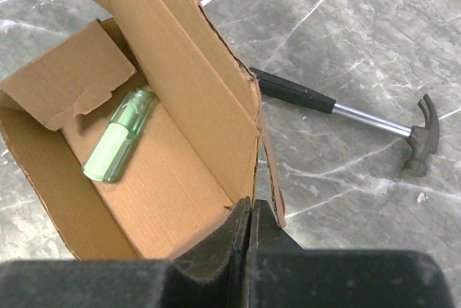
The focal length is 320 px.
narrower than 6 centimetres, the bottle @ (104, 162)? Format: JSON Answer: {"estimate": true}
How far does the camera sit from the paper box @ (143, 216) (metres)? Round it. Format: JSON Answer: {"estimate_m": 0.26}
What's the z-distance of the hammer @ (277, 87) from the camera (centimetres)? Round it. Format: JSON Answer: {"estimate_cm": 27}
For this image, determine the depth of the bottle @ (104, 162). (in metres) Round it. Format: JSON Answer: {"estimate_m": 0.26}
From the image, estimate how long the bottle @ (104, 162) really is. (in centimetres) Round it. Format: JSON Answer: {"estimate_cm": 9}
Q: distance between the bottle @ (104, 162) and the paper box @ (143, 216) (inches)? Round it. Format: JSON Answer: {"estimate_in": 2}
